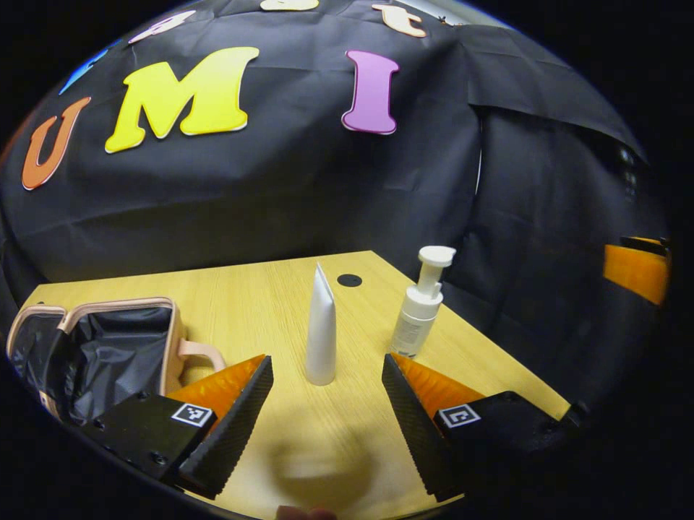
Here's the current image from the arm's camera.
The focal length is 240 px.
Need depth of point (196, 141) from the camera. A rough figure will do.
About 0.33 meters.
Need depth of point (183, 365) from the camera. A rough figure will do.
About 0.20 meters.
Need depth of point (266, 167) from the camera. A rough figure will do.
About 0.42 meters.
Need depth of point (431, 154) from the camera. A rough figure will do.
About 0.55 meters.
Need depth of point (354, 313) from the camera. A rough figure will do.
About 0.38 meters.
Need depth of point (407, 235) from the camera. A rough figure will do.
About 0.65 meters.
